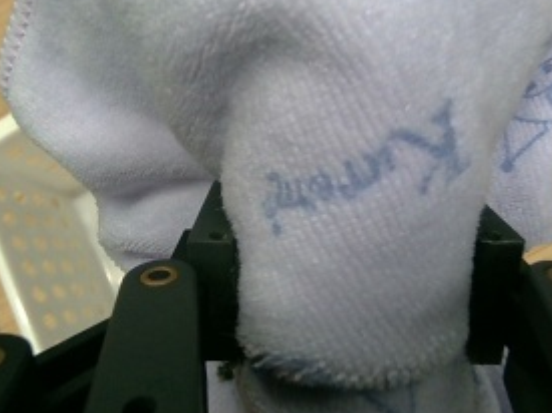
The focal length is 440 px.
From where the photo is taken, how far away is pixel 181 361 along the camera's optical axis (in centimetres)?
5.6

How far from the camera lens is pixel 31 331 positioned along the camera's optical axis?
8.53 inches

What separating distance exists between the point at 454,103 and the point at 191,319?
50 mm

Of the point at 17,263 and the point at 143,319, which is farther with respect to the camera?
the point at 17,263

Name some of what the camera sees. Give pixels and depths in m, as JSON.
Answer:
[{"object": "basket", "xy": [17, 207], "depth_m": 0.252}]

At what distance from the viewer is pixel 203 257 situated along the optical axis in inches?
3.00

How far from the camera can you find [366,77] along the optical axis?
0.196 ft

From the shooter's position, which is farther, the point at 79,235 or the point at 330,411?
the point at 79,235

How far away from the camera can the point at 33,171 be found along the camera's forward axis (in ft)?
0.893

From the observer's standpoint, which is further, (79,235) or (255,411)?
(79,235)

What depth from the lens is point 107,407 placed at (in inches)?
1.96

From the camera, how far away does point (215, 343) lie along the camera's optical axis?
8.0cm

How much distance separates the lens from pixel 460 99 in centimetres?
6.4

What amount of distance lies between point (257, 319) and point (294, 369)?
0.010m

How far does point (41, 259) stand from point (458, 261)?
0.789 feet

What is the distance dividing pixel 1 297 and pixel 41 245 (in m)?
0.087

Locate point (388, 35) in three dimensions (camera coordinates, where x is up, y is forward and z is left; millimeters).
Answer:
(24, 59, -15)

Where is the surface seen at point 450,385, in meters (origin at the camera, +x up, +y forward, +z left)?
(-0.032, 0.076, -0.031)
